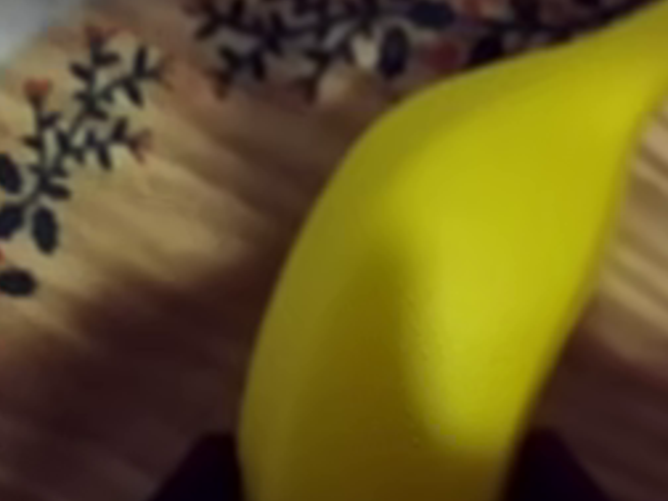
Q: Could you estimate how far point x=322, y=467 is from the camera? I need it in cm.
A: I'd estimate 12.0cm.
Q: Which one is closer to the lens, point x=96, y=170 or point x=351, y=234, in this image?
A: Closer: point x=351, y=234
Q: By what amount is point x=298, y=133 deeper than the banana at pixel x=451, y=303? I need it in cm.
A: It's 4.0cm farther away.
Q: Compared with point x=438, y=290, is point x=205, y=250 closer to the camera? Write 1 for yes and 0 for no.
A: 0
Q: Range to point x=78, y=149? I need it in cm.
A: I'd estimate 16.1cm.
